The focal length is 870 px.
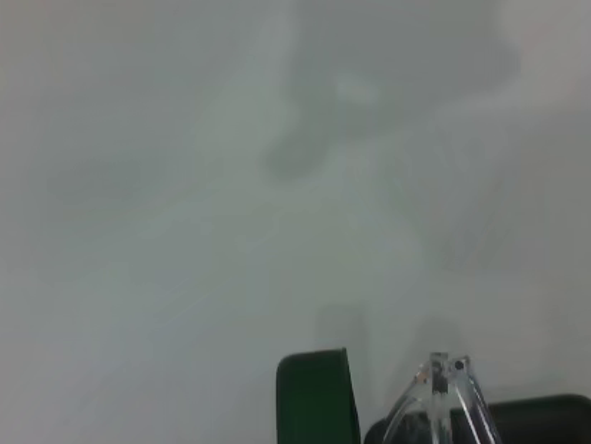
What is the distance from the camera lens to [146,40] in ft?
1.258

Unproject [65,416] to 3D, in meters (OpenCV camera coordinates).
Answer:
(-0.083, 0.070, 0.307)

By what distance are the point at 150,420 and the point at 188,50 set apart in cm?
16.0

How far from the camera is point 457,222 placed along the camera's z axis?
28.3cm

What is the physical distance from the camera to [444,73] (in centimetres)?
31.2

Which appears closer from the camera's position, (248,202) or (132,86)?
(248,202)

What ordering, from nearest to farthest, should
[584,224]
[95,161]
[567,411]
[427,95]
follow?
[567,411] < [584,224] < [427,95] < [95,161]

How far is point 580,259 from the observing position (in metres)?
0.262

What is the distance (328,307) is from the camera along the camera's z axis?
0.940 ft

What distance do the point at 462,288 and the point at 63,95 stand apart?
209 millimetres

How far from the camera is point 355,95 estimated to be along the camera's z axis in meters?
0.323

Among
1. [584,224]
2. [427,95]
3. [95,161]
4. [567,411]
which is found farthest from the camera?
[95,161]

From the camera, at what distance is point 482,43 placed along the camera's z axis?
0.312 m

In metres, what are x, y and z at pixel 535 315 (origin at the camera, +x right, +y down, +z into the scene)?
(0.070, 0.027, 0.259)

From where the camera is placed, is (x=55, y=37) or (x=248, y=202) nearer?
(x=248, y=202)

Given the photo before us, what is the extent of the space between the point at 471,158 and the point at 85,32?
0.202 metres

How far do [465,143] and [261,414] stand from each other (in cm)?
11.2

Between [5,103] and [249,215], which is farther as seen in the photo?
[5,103]

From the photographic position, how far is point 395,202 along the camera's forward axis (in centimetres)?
29.6

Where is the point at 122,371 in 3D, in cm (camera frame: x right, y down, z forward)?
(-6.2, 5.4, 30.7)

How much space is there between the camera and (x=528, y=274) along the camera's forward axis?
266 mm

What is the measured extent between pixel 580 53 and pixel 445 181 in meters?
0.060

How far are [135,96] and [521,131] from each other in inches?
6.45
